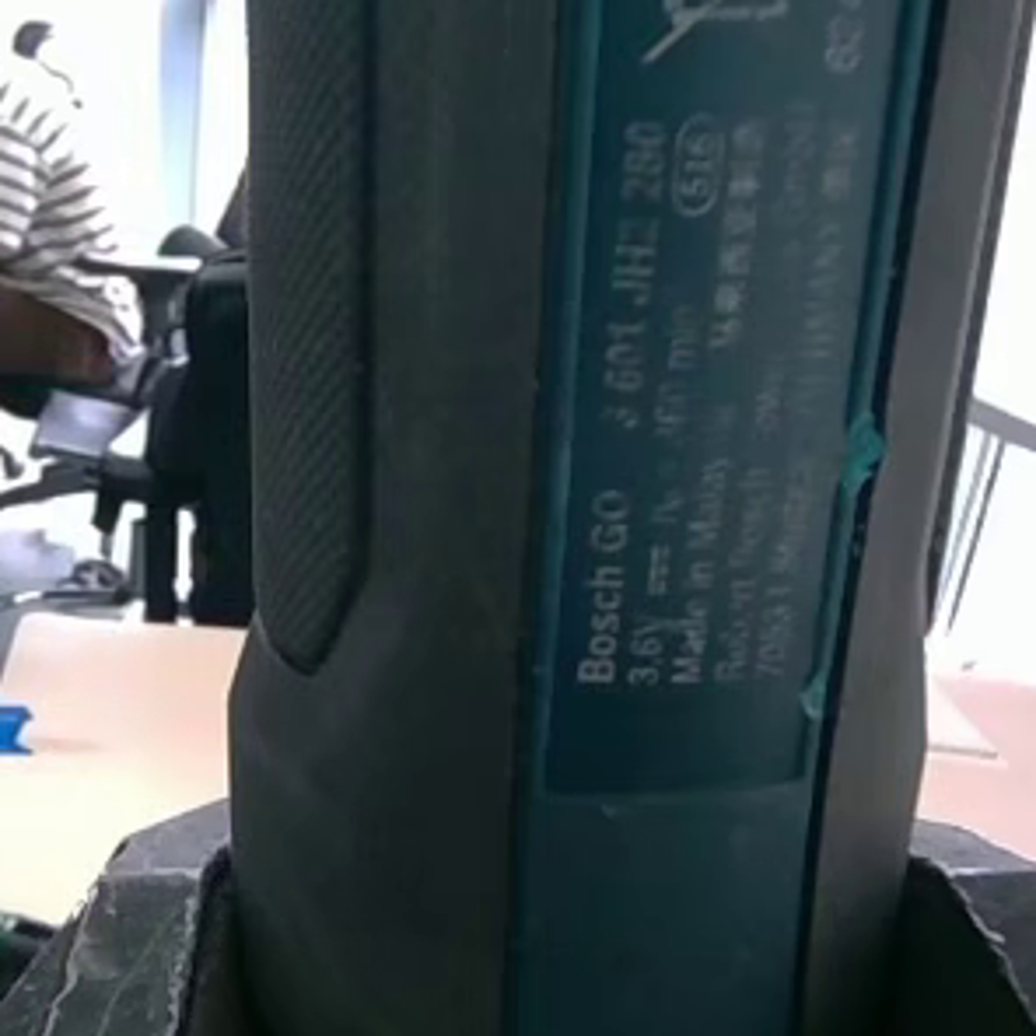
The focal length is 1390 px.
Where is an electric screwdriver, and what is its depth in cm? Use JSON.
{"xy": [624, 194], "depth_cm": 5.5}
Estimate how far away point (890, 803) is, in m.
0.069
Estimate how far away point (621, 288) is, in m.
0.056
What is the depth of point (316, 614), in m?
0.065
